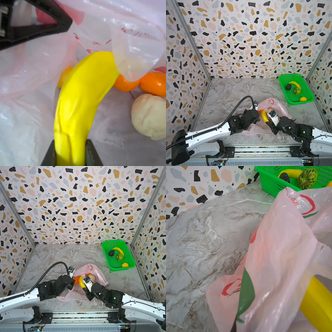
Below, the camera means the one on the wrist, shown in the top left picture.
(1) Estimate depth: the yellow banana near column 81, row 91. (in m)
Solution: I'd say 0.086 m.
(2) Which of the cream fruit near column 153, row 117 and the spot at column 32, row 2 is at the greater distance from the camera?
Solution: The cream fruit near column 153, row 117, it's more distant.
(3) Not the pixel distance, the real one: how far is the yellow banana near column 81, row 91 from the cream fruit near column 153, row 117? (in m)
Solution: Just about 0.182 m.
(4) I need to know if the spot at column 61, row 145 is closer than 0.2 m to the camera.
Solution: yep
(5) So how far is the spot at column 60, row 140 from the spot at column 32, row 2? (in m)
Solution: 0.096 m or so.
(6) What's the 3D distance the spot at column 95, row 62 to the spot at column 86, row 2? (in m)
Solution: My estimate is 0.045 m.
